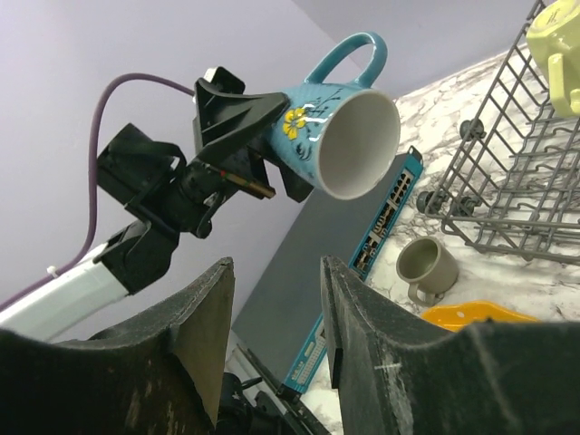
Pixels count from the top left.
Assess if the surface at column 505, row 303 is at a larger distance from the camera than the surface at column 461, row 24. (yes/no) no
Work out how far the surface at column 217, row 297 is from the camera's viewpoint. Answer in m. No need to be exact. 0.12 m
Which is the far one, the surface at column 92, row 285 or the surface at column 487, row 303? the surface at column 92, row 285
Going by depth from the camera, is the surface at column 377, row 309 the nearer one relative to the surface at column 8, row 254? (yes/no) yes
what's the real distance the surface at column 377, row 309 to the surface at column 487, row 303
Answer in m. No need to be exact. 0.30 m
